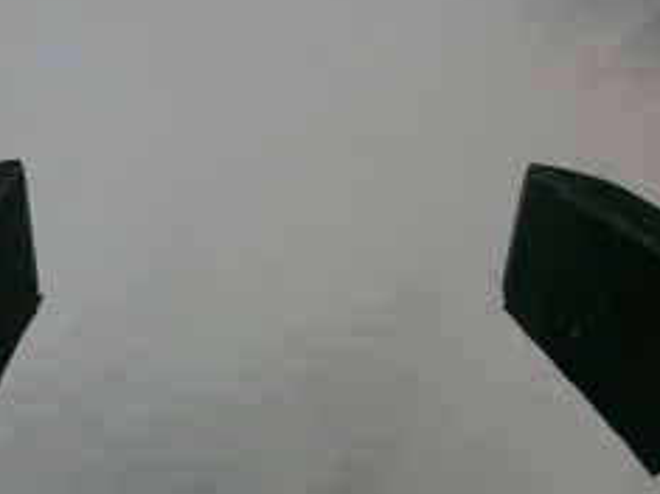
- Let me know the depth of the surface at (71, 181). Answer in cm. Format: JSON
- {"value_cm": 21.8}
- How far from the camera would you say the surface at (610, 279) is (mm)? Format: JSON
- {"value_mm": 90}
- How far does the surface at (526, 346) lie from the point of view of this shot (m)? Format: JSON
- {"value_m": 0.196}
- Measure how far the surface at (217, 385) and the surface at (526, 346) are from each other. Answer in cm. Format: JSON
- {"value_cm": 9.4}
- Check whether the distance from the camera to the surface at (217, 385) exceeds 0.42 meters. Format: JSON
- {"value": false}
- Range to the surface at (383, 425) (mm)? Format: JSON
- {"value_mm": 173}
